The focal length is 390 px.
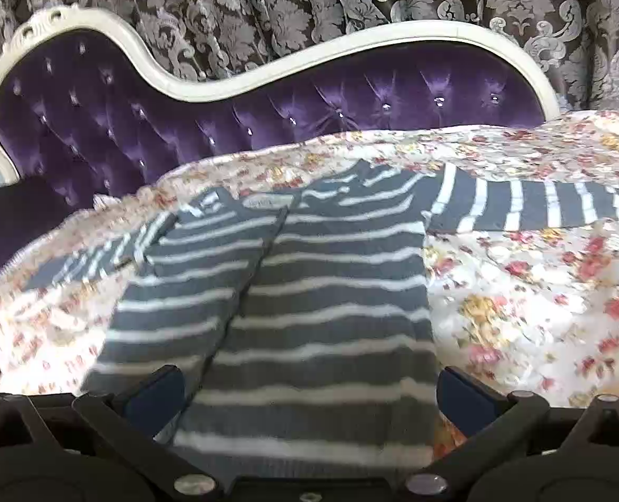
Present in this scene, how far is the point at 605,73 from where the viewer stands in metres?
0.506

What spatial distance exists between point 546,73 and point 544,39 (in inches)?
2.72

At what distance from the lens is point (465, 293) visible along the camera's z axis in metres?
0.299

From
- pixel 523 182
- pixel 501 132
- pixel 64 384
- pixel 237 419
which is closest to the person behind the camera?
pixel 237 419

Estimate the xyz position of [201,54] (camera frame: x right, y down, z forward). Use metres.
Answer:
(-0.236, -0.437, 0.770)

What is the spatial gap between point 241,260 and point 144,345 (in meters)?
0.129

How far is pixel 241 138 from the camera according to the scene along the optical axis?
78.2 cm

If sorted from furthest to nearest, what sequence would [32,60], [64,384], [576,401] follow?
[32,60], [64,384], [576,401]

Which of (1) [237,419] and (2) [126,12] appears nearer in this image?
(1) [237,419]

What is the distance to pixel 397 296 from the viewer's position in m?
0.307

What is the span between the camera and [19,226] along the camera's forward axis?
2.351 feet

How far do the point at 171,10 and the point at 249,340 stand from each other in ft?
2.456

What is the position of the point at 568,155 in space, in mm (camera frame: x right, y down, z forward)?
(354, -138, 447)

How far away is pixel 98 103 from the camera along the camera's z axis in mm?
777

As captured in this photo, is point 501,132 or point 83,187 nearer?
point 501,132

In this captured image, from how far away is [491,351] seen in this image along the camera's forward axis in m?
0.256

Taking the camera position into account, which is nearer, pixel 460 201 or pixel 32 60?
pixel 460 201

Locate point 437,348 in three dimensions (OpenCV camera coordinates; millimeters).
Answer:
(91, 69, 265)

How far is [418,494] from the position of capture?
0.051 meters

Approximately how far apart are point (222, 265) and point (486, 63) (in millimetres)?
553

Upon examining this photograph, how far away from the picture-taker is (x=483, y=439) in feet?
0.217

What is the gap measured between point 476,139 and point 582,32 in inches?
12.68

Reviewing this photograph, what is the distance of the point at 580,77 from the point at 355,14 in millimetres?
435
